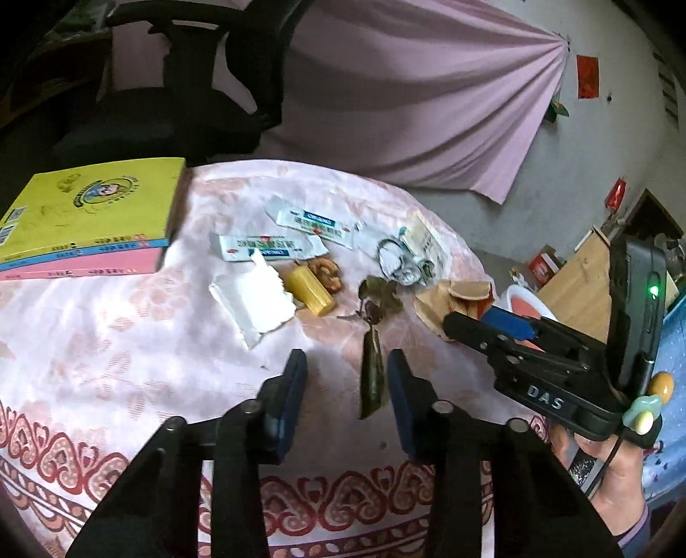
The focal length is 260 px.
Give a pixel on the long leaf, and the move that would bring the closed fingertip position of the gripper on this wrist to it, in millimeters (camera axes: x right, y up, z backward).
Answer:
[372, 378], offset (13, -5, 15)

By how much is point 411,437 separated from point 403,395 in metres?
0.019

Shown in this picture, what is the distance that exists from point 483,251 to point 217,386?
1932 mm

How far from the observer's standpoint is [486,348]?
139 millimetres

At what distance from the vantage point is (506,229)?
155.8 centimetres

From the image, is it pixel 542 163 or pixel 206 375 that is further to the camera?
pixel 542 163

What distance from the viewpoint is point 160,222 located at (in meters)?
0.130

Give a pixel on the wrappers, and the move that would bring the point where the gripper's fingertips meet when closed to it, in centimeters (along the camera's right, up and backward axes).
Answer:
[275,247], offset (-4.5, 6.3, -3.6)

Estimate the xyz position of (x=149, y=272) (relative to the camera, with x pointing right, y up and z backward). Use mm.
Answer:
(-109, 10, -117)

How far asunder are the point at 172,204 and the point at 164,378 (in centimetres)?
12.1

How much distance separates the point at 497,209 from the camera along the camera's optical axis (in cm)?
138.5

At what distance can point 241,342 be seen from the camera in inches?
4.64

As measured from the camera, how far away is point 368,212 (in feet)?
0.770

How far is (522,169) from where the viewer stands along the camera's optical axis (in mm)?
1170

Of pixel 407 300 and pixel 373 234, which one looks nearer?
pixel 407 300

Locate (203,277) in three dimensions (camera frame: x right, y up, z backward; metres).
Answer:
(-0.079, 0.007, -0.132)

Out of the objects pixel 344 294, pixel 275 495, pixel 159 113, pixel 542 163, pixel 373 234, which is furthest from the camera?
pixel 542 163

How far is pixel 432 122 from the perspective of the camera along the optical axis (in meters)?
0.861

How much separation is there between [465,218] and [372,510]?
1566 millimetres
